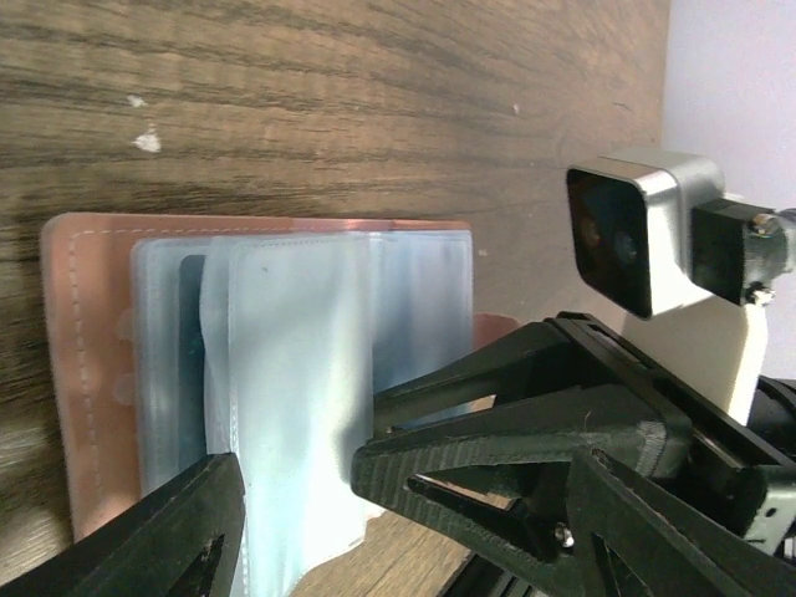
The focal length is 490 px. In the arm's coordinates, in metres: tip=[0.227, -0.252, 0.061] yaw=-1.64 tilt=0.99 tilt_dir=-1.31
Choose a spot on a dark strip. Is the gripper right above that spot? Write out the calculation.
Dark strip: pixel (190, 361)
Spot straight below the gripper: (288, 439)
Offset right in the picture ~ -0.018 m
Offset up in the picture ~ 0.022 m
Picture right, in the arm's axes = (cos(yaw), sin(yaw)) = (cos(-1.64), sin(-1.64)) = (-0.069, -0.998)
Picture up, in the arm's axes = (-sin(yaw), cos(yaw)) = (0.998, -0.069)
Move = offset right * picture right + offset up * picture up = -0.018 * (-0.069, -0.998) + 0.022 * (0.998, -0.069) = (0.023, 0.016) m
Goal = tip + move = (0.227, -0.252) + (0.023, 0.016) = (0.250, -0.236) m
Length of the move = sqrt(0.023**2 + 0.016**2) = 0.028 m
Lined up (within 0.02 m)? 0.028 >= 0.02, so no
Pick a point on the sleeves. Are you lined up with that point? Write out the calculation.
Sleeves: pixel (296, 467)
Spot straight below the gripper: (288, 439)
Offset right in the picture ~ 0.003 m
Offset up in the picture ~ -0.008 m
Picture right, in the arm's axes = (cos(yaw), sin(yaw)) = (cos(-1.64), sin(-1.64)) = (-0.069, -0.998)
Picture up, in the arm's axes = (-sin(yaw), cos(yaw)) = (0.998, -0.069)
Move = offset right * picture right + offset up * picture up = 0.003 * (-0.069, -0.998) + (-0.008) * (0.998, -0.069) = (-0.008, -0.002) m
Goal = tip + move = (0.227, -0.252) + (-0.008, -0.002) = (0.219, -0.254) m
Length of the move = sqrt((-0.008)**2 + (-0.002)**2) = 0.008 m
Lined up (within 0.02 m)? 0.008 < 0.02, so yes
